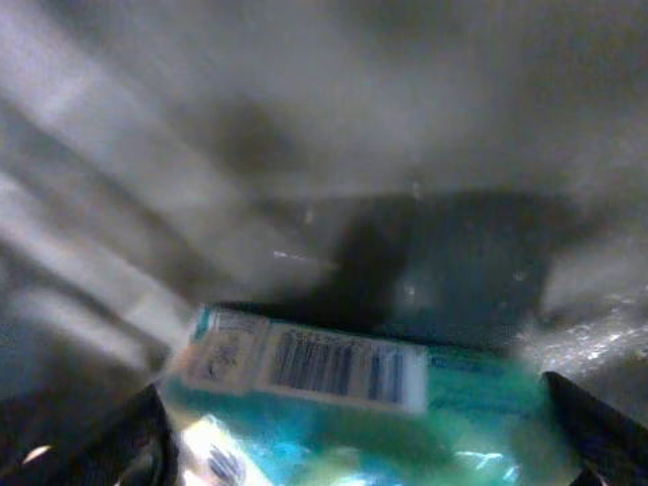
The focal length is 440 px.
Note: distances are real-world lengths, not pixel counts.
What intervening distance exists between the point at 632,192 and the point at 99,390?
0.13 meters

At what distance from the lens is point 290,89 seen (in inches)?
2.68

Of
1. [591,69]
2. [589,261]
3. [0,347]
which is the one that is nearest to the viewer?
[591,69]

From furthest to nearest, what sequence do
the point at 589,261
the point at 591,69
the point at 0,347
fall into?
the point at 0,347, the point at 589,261, the point at 591,69

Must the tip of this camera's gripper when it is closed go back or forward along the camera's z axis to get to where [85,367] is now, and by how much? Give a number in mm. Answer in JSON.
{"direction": "forward", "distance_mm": 19}

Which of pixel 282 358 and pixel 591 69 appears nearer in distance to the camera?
pixel 591 69

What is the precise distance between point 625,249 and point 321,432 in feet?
0.22

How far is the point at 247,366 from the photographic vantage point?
3.27 inches

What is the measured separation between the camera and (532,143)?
0.07 metres

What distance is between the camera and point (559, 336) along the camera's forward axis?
9.5cm

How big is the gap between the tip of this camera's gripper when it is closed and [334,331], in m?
0.01

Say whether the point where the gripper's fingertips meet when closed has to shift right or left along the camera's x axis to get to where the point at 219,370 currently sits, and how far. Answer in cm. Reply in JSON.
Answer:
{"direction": "left", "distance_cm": 2.6}

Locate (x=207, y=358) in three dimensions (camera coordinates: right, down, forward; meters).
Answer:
(-0.022, 0.022, 0.084)

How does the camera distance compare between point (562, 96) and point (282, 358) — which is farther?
point (282, 358)

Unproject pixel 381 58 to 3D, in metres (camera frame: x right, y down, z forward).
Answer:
(0.009, -0.027, 0.064)

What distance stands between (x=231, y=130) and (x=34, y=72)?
0.03 meters

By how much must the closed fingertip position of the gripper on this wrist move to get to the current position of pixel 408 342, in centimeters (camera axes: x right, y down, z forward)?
(1.2, -1.1, 0.5)

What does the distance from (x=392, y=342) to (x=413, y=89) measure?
52mm

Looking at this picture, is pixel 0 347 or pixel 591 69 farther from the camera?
pixel 0 347

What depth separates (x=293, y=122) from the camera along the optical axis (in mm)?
71

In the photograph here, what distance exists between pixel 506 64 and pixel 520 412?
62 mm

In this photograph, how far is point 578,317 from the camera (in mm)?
91

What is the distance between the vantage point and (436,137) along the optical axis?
70 mm

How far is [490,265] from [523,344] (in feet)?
0.09

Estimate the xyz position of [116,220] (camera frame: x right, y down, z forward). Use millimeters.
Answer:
(-39, -4, 86)

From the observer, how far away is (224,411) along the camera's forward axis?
0.08m

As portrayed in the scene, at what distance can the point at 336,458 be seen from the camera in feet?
0.25
